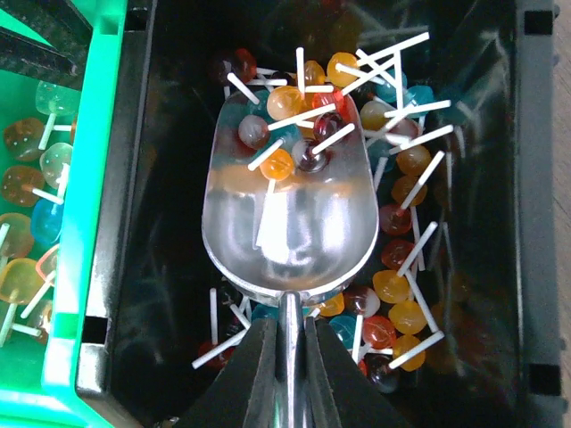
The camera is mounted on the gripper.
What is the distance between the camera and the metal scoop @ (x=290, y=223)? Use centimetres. Roughly 12.1 cm.
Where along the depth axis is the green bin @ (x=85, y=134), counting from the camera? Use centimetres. Roughly 10.2 cm.
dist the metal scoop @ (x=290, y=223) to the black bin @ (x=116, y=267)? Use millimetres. Roughly 56 mm.
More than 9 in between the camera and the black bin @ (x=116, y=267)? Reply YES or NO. NO.
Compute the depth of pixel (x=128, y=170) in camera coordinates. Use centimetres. Roughly 9.8 cm.
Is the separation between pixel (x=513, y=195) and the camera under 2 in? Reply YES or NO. NO.
